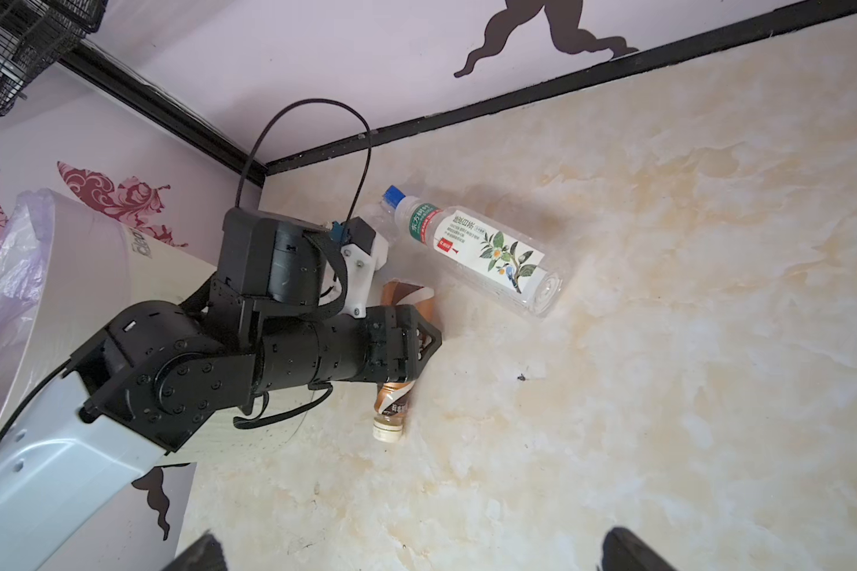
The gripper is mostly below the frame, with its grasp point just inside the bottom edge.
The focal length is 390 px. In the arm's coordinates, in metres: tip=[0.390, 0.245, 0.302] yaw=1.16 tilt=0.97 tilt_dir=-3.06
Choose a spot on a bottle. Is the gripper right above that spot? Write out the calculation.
Bottle: pixel (495, 256)
Going straight down, the gripper lands at: (606, 500)
Gap right in the picture ≈ -0.050 m
Gap up in the picture ≈ 0.194 m
Picture right, in the arm's axes = (cos(yaw), sin(yaw)) = (cos(1.16), sin(1.16)) = (0.399, 0.917)
Picture up, in the arm's axes = (-sin(yaw), cos(yaw)) = (-0.917, 0.399)
Move = gap right * picture right + gap up * picture up = -0.050 * (0.399, 0.917) + 0.194 * (-0.917, 0.399) = (-0.198, 0.032) m
Target = tip + move = (0.390, 0.245) + (-0.198, 0.032) = (0.192, 0.277) m
Distance to move = sqrt((-0.198)^2 + 0.032^2) = 0.201 m
Lined up (within 0.02 m)? 0.201 >= 0.02, so no
